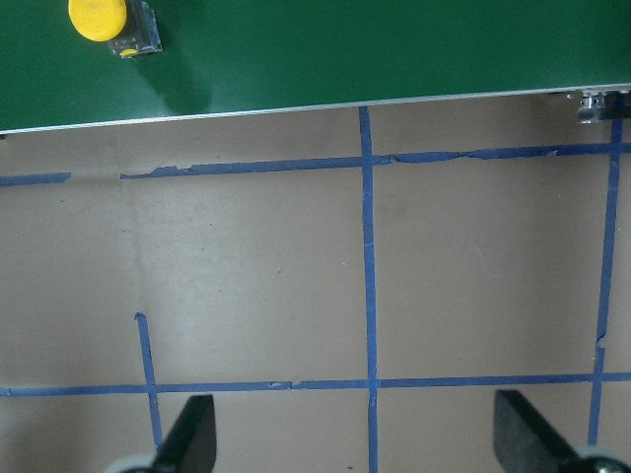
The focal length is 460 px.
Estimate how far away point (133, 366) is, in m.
0.507
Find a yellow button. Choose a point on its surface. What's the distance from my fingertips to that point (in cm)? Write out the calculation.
Where the fingertips would meet: at (351, 401), depth ≈ 16.0 cm
Yellow button: at (100, 20), depth ≈ 32.3 cm
Ahead = object depth − fingertip depth = 32.3 − 16.0 = 16.3 cm
Right of the fingertips ≈ -16.5 cm
Down from the fingertips ≈ -21.1 cm
Straight-line distance = √(ahead² + right² + down²) = √(16.3² + (-16.5)² + (-21.1)²) = 31.4 cm
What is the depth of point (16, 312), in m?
0.501
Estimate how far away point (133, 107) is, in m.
0.379
